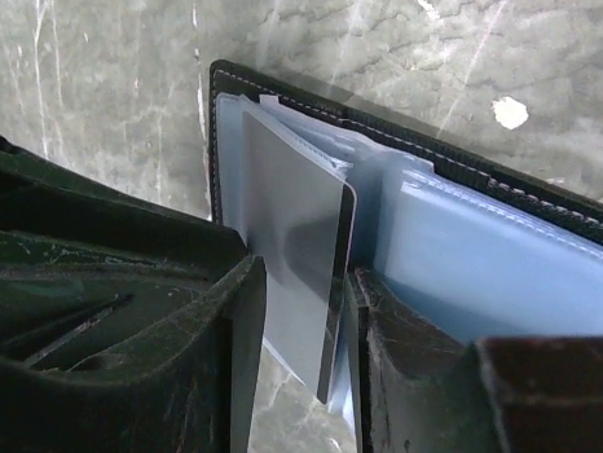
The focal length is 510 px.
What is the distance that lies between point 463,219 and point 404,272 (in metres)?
0.025

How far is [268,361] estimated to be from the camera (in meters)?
0.211

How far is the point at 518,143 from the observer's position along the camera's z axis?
0.106m

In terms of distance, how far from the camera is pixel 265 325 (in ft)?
0.614

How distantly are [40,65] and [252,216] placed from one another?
20.2cm

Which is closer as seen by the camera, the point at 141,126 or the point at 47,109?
the point at 141,126

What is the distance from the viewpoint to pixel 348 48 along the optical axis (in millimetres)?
131

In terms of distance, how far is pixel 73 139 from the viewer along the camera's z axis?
11.53 inches

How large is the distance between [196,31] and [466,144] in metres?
0.109

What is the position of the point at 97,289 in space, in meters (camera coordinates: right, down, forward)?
(-0.056, 0.017, 0.143)

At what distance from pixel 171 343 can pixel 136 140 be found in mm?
169

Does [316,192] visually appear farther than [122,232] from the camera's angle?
No

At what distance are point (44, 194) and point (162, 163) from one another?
0.254 feet

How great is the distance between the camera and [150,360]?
0.078m

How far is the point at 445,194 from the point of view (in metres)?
0.115

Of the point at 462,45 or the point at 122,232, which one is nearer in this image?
the point at 462,45

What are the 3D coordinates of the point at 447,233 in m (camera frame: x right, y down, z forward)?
(0.034, 0.002, 0.117)

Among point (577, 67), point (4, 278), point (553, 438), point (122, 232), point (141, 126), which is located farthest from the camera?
point (141, 126)

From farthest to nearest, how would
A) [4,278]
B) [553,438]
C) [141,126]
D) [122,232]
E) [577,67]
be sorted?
[141,126] → [122,232] → [4,278] → [577,67] → [553,438]

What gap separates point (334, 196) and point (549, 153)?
5.3 centimetres

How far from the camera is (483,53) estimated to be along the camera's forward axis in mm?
106

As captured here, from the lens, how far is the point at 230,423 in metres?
0.091

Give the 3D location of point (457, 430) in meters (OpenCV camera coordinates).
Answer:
(0.011, 0.015, 0.037)
